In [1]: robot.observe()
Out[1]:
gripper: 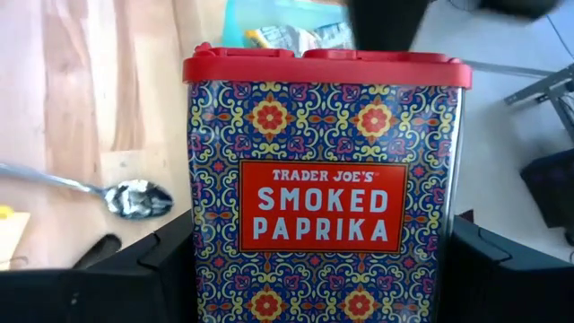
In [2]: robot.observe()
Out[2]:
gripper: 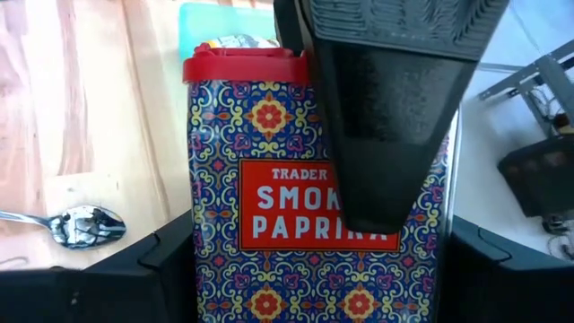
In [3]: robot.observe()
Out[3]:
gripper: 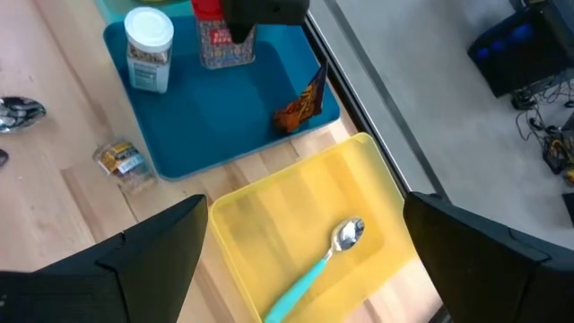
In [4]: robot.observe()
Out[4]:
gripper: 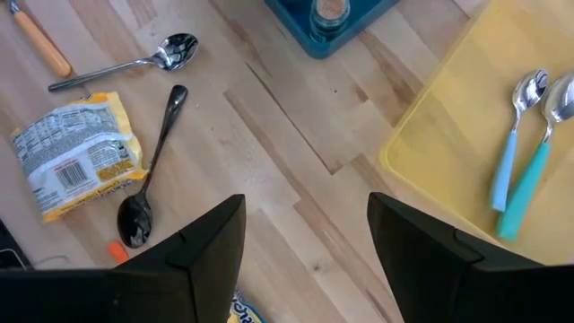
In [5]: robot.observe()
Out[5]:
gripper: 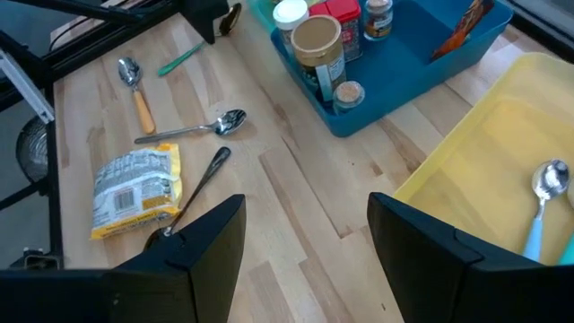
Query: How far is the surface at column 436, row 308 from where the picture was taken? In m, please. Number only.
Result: 0.074
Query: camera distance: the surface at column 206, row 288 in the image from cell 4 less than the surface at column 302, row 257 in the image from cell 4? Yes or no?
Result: Yes.
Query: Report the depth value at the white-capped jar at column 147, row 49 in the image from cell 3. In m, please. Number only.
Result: 0.289
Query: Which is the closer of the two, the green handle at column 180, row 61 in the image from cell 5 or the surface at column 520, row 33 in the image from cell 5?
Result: surface at column 520, row 33 in the image from cell 5
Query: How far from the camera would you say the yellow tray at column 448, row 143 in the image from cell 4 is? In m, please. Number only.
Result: 0.326
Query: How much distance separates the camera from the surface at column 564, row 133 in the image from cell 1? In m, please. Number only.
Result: 2.597
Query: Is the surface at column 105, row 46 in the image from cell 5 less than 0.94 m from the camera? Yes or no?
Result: Yes.
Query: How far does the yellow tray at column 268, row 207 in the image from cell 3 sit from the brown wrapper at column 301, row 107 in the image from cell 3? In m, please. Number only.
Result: 0.141
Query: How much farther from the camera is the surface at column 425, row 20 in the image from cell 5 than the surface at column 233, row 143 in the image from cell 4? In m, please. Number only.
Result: 0.102
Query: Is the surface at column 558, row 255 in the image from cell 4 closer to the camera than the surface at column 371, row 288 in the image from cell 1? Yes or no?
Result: No.
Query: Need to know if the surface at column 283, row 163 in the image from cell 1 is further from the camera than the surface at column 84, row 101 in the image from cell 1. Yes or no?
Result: No.
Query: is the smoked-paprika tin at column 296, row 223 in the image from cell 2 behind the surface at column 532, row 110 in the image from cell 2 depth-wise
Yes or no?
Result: No.
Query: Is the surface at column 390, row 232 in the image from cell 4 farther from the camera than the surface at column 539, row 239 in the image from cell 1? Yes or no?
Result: No.
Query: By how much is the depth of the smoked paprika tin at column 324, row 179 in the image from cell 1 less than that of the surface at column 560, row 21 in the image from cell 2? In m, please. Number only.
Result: 3.253
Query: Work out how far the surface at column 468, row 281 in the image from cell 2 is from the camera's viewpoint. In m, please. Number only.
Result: 0.071
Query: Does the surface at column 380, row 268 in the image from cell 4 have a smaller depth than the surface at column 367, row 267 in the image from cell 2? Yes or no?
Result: No.
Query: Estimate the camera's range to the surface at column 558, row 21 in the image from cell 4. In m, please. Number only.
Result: 0.318
